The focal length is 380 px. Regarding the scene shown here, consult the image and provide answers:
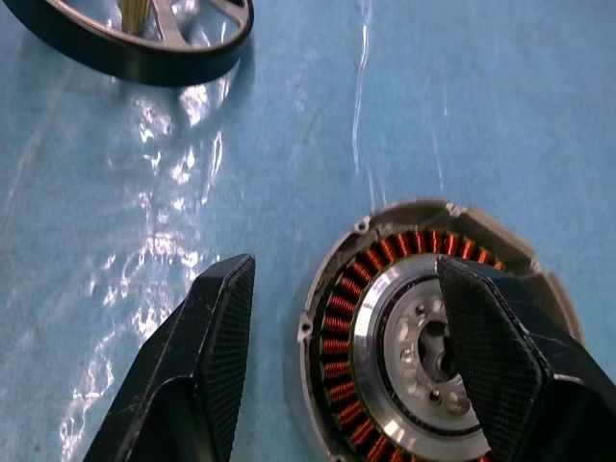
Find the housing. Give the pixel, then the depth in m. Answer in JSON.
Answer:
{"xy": [423, 337], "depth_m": 0.114}

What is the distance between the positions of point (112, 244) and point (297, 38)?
127 mm

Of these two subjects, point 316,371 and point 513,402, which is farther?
point 316,371

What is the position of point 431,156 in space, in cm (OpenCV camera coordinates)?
(6.0, -3.6, 18.0)

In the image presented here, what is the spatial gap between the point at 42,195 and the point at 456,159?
0.174 meters

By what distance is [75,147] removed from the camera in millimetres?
133

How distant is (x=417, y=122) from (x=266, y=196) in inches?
3.50

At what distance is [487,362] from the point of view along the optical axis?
76 millimetres

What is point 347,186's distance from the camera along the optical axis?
16.0 cm

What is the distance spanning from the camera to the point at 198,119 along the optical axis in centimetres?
15.0

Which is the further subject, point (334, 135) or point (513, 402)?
point (334, 135)

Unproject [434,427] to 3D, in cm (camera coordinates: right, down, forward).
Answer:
(3.7, 5.6, 10.6)

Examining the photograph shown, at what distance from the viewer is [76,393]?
11.0 cm

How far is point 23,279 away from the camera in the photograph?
0.378 ft

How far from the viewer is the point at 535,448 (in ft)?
0.208

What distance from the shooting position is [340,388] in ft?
0.357

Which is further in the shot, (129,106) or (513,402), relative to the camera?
(129,106)
